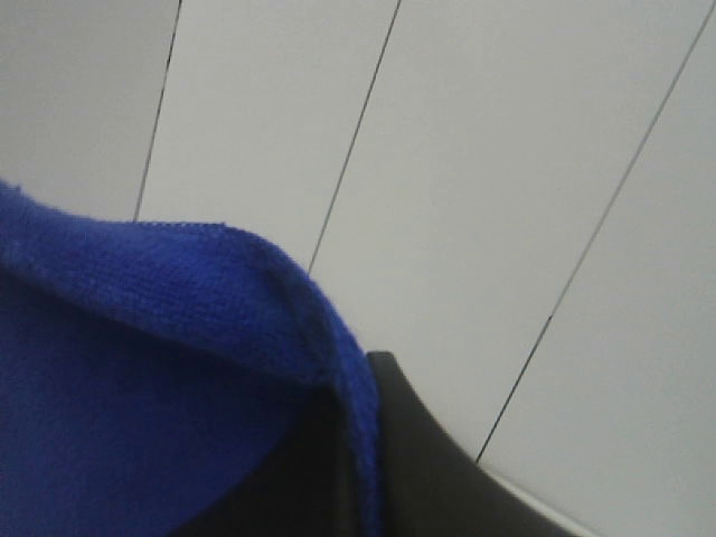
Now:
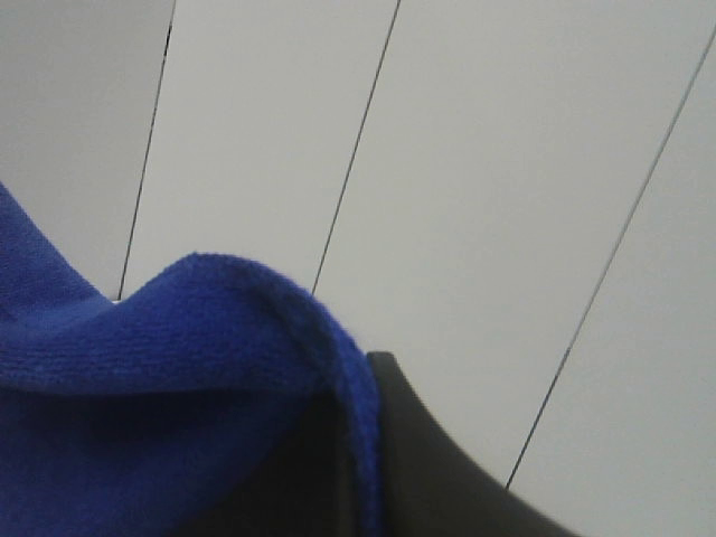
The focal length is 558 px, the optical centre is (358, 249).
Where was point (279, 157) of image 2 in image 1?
[276, 146]
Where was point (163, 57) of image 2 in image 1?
[168, 46]
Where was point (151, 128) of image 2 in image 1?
[155, 113]
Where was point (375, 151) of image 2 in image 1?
[366, 145]
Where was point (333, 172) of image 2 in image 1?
[327, 163]
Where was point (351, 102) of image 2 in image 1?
[346, 98]
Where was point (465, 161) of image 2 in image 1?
[449, 158]
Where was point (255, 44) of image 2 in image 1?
[257, 39]
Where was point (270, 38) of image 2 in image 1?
[271, 35]
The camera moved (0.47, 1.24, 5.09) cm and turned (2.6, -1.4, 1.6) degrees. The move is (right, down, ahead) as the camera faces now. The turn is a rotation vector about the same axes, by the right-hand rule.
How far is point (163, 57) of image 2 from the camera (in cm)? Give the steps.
Same point in image 1: (168, 46)
Lens distortion: small
With the camera's turn undone = (168, 46) rotated by (-2.6, 1.4, -1.6) degrees = (181, 81)
Disparity in y = 81 - 57 = 24 px
Pixels from centre = 81 - 249 = -168 px
Depth = (focal length · move down - pixels from centre · move ahead) / disparity = (558 · 1.24 - (-168) · 5.09) / 24 = (691.92 - (-855.12)) / 24 = 1547.04 / 24 = 64.5 cm
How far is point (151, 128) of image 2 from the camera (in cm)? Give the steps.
Same point in image 1: (155, 113)
Lens distortion: small
With the camera's turn undone = (155, 113) rotated by (-2.6, 1.4, -1.6) degrees = (169, 146)
Disparity in x = 169 - 151 = 18 px
Pixels from centre = 169 - 358 = -189 px
Depth = (focal length · move right - pixels from centre · move ahead) / disparity = (558 · 0.47 - (-189) · 5.09) / 18 = (262.26 - (-962.01)) / 18 = 1224.27 / 18 = 68.0 cm
